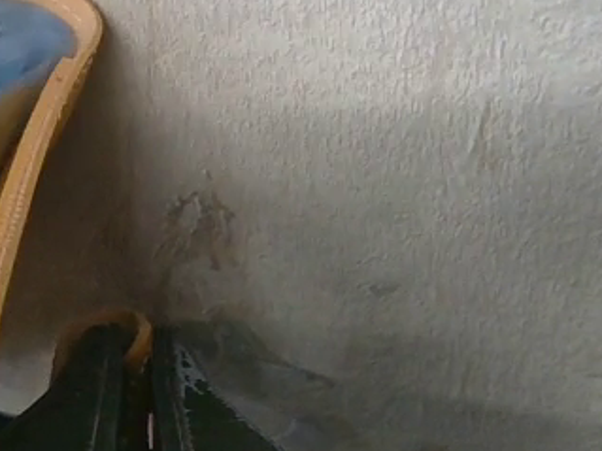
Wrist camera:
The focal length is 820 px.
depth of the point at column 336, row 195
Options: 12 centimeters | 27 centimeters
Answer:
12 centimeters
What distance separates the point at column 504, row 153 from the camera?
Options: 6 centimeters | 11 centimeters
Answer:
11 centimeters
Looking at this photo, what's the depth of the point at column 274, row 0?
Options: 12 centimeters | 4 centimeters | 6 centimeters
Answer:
12 centimeters
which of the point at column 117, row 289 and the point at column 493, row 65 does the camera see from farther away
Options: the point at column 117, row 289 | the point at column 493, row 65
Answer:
the point at column 117, row 289
